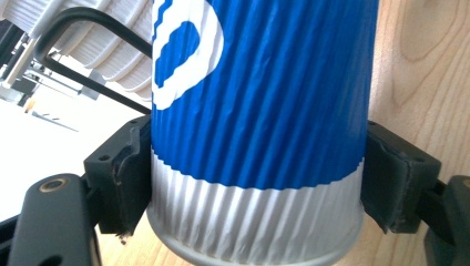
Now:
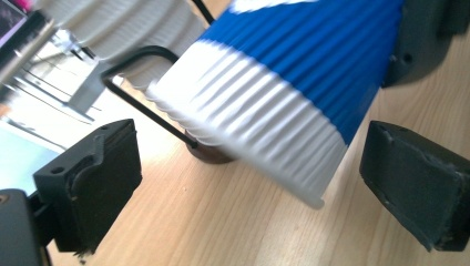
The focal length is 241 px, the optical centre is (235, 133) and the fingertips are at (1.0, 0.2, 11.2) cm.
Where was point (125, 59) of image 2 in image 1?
[50, 26]
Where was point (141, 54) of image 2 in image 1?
[66, 19]
